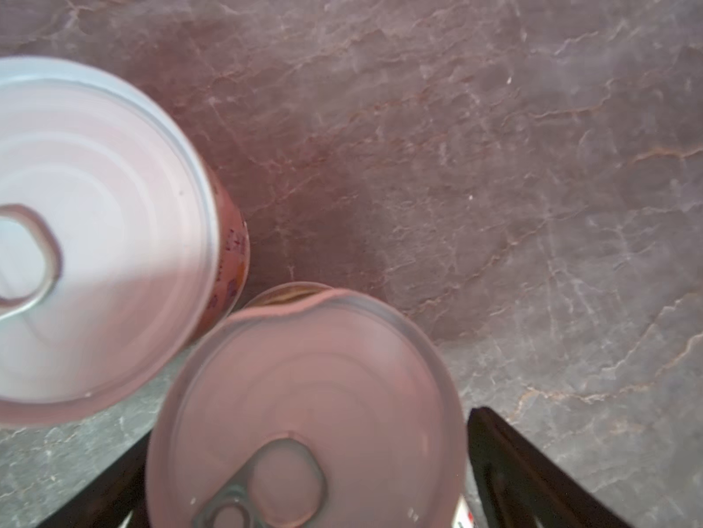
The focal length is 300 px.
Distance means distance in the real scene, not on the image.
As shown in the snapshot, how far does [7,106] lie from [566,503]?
13.9cm

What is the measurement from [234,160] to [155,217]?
2.80 inches

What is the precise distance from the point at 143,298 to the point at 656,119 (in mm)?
259

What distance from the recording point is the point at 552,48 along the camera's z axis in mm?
166

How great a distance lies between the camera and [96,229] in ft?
0.203

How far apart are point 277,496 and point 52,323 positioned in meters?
0.061

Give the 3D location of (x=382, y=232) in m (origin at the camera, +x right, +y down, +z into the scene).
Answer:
(0.014, -0.014, 0.141)

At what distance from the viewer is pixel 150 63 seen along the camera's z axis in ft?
0.395

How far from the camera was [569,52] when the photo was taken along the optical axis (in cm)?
16.8

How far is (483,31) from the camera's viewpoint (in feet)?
0.516

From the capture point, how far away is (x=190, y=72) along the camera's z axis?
12.4cm

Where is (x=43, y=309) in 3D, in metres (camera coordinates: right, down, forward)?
(-0.069, 0.009, 0.060)

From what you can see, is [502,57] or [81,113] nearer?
[81,113]

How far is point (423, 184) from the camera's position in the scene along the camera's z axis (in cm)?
14.6

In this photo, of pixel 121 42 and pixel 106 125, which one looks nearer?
pixel 106 125

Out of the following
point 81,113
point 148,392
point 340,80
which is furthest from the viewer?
point 340,80

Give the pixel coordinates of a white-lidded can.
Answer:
(306, 394)

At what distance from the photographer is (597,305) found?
16.5 cm
